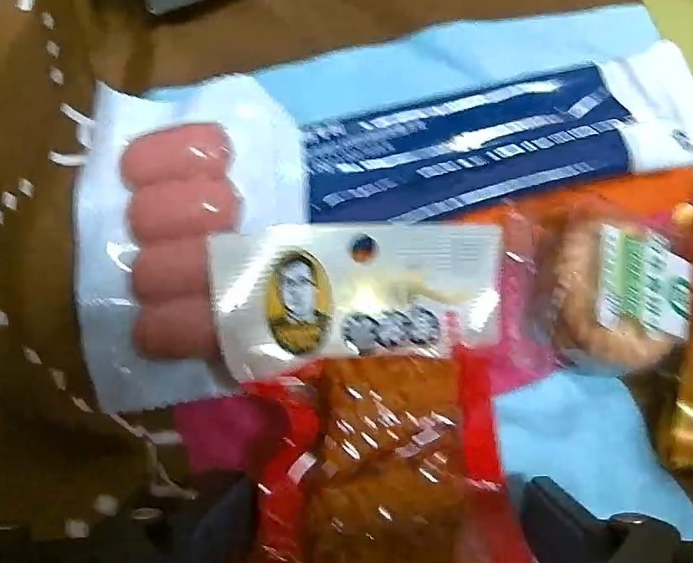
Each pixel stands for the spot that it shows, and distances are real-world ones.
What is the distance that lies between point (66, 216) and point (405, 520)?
0.394 ft

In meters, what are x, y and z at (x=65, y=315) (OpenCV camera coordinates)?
(-0.073, 0.008, 0.150)

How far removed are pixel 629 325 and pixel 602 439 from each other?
1.33 inches

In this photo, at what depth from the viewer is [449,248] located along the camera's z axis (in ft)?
0.54

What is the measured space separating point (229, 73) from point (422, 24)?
66 mm

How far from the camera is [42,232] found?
0.507 ft

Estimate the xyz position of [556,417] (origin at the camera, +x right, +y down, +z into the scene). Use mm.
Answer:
(59, 38, 167)

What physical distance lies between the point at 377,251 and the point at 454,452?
2.16 inches

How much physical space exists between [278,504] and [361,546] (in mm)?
23

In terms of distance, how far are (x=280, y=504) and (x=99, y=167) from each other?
0.327 feet

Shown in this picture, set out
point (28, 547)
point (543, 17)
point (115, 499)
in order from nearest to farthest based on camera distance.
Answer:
point (28, 547), point (115, 499), point (543, 17)

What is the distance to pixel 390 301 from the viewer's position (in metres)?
0.16

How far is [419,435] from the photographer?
14.5 centimetres

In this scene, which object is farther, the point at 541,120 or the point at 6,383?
the point at 541,120

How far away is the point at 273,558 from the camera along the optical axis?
0.14m

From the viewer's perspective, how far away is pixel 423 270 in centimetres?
16.4

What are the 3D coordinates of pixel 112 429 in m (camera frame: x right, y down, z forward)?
(-0.058, 0.035, 0.143)

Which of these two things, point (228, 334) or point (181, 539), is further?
point (228, 334)

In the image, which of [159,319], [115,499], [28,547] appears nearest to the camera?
[28,547]

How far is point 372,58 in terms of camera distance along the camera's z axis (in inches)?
7.75

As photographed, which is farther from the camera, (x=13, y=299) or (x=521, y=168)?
(x=521, y=168)

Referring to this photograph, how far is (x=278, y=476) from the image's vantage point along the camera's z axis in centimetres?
14.6

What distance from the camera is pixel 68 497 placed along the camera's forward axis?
127 millimetres
